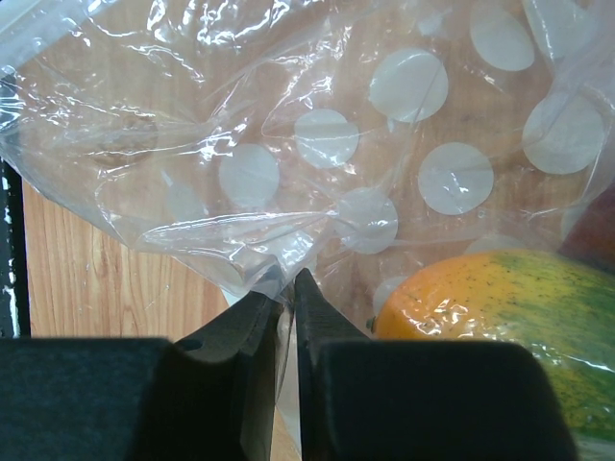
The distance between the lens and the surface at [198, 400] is 49 mm.
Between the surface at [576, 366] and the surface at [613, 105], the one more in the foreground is the surface at [576, 366].
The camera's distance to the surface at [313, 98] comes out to 165 mm.
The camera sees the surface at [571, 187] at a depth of 143 mm.
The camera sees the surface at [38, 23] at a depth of 201 mm.
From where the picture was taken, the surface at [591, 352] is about 100 mm away.
